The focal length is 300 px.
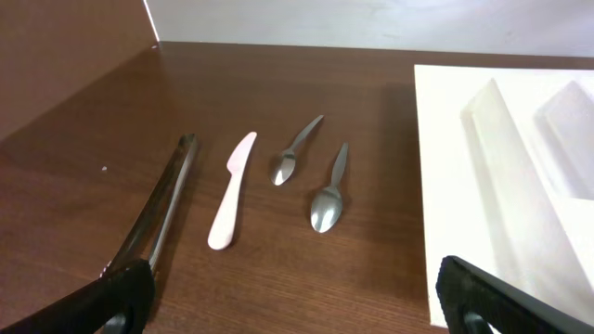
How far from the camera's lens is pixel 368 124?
386mm

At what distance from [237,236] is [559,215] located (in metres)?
0.248

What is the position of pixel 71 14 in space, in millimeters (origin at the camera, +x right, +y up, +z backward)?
(-374, 254, -493)

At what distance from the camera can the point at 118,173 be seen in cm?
35.3

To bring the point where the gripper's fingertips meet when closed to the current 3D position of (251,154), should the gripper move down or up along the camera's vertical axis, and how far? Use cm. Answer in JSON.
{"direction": "up", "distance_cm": 5.0}

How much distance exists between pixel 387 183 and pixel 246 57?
404 millimetres

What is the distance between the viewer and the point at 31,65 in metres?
0.444

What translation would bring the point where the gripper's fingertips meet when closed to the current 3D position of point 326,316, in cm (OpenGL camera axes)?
(2.1, -7.4, -12.1)

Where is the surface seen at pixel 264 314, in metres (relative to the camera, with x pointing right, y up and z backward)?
(-0.024, -0.108, -0.221)

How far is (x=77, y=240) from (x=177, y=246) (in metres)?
0.102

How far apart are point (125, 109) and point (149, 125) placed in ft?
0.259

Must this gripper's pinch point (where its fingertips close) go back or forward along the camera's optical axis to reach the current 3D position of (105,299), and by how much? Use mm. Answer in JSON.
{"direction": "back", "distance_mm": 23}

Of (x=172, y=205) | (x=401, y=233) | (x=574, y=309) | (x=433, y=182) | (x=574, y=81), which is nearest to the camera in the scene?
(x=574, y=309)

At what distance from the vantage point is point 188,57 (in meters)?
0.599

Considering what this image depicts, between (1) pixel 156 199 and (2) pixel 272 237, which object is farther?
(1) pixel 156 199

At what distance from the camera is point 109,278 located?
0.250ft

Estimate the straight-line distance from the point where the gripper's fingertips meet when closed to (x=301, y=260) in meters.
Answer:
0.163

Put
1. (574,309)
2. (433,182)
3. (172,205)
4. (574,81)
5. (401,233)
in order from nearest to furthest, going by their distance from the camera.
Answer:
(574,309)
(433,182)
(401,233)
(172,205)
(574,81)

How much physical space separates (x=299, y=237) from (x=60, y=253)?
22.0 cm

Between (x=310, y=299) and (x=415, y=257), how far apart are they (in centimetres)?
9.2

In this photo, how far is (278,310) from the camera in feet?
0.730

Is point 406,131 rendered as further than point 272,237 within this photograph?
Yes

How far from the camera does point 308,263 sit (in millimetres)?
249

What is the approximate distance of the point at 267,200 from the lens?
304mm

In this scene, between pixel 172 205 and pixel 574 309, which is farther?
pixel 172 205

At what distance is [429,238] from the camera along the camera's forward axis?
0.656 feet

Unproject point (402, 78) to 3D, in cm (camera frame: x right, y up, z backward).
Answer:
(16.4, 14.0, -47.2)
